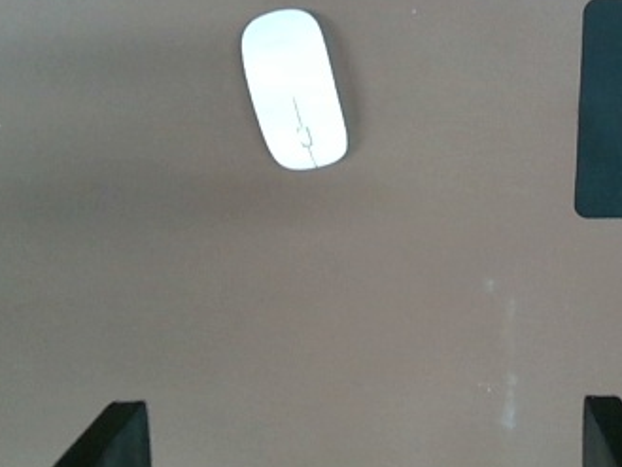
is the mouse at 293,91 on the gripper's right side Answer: No.
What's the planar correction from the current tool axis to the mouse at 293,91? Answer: Left by 7.4 centimetres, then up by 6.2 centimetres.
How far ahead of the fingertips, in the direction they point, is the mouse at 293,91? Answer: 34.5 centimetres.
